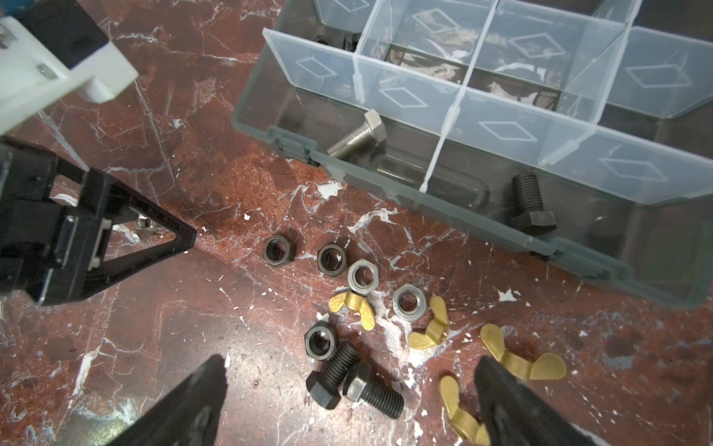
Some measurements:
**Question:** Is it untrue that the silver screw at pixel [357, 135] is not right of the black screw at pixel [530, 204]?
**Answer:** no

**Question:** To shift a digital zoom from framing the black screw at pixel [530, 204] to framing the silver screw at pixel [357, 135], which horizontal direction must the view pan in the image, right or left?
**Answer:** left

